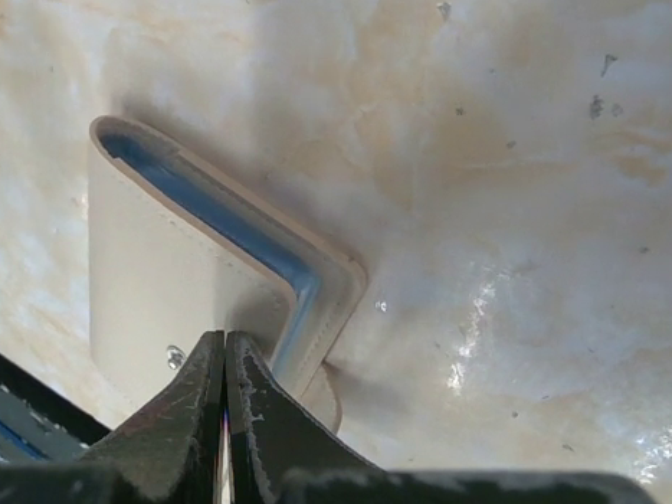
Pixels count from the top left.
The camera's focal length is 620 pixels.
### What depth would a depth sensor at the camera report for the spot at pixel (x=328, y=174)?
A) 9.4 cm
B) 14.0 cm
B

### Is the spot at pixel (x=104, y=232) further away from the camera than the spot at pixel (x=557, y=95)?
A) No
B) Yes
B

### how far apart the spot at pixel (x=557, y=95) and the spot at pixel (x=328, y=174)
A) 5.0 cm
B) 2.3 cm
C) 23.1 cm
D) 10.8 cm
A

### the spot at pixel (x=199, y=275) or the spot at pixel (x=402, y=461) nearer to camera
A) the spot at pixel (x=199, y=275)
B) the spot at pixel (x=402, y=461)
A

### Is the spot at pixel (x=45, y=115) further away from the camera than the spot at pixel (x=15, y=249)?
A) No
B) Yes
A

